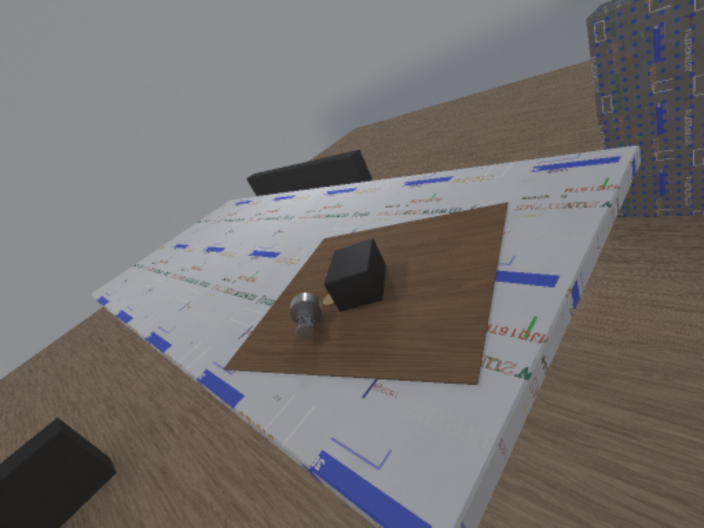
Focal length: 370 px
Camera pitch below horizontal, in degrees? 27
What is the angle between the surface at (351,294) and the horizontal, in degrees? 90
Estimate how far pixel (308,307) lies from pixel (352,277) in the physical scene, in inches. 3
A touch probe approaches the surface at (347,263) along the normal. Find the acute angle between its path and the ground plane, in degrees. 90
